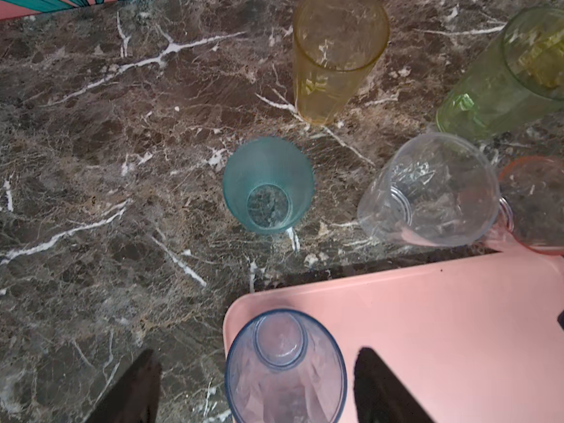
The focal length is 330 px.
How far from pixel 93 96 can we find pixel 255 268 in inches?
11.86

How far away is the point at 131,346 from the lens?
0.368 metres

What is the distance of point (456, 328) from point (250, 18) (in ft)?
1.428

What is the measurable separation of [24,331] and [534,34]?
0.601 m

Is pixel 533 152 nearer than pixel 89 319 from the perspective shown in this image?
No

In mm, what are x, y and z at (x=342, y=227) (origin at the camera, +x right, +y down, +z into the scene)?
(69, 15, 397)

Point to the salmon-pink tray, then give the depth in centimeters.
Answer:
[453, 326], 38.4 centimeters

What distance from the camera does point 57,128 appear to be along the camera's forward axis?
39.8cm

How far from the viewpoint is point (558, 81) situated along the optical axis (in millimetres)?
313

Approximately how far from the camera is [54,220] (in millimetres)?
383

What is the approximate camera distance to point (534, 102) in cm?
28.5

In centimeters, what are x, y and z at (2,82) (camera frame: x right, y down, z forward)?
(-38.4, -16.6, 40.4)

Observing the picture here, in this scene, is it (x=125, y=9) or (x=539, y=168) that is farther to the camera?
(x=125, y=9)

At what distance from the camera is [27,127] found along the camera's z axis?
39.7 cm

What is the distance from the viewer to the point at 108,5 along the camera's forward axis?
1.392 ft

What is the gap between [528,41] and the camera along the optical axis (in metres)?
0.318

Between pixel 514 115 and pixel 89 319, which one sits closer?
pixel 514 115

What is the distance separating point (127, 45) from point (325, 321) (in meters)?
0.418
